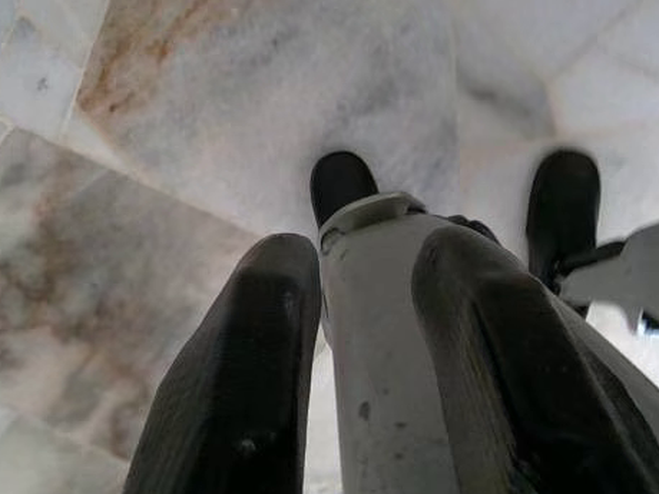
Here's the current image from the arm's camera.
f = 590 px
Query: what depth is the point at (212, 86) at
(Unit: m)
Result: 0.625
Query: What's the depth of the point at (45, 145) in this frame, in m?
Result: 0.648
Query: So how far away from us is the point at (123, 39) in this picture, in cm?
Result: 62.1
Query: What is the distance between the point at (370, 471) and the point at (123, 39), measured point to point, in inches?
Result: 24.7
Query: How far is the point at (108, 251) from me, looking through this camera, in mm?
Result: 669
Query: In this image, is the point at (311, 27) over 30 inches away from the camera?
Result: no
